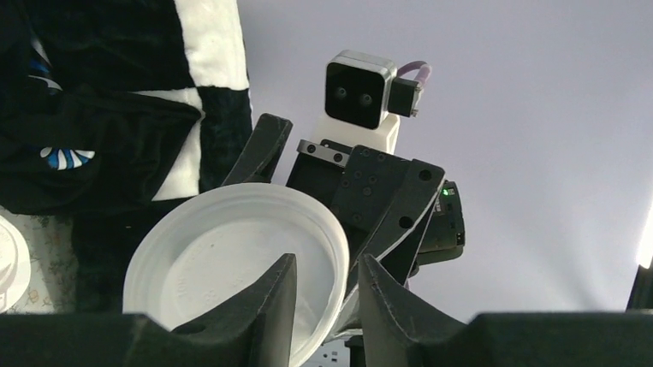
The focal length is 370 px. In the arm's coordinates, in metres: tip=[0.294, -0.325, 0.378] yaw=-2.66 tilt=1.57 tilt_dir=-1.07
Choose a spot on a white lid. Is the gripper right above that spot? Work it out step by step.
White lid: at (222, 237)
Going straight down, the gripper lands at: (142, 267)
Offset right in the picture ≈ 0.007 m
Offset up in the picture ≈ 0.018 m
Picture right, in the arm's axes = (cos(yaw), sin(yaw)) = (cos(-2.66), sin(-2.66)) = (-0.886, -0.463)
Picture up, in the arm's axes = (-sin(yaw), cos(yaw)) = (0.463, -0.886)
Move = offset right × picture right + offset up × picture up = 0.007 × (-0.886, -0.463) + 0.018 × (0.463, -0.886) = (0.002, -0.019) m
New position = tip + move = (0.294, -0.325) + (0.002, -0.019) = (0.296, -0.344) m
Distance to move = √(0.002² + (-0.019)²) = 0.019 m
Lined up (within 0.02 m)? 0.019 < 0.02, so yes
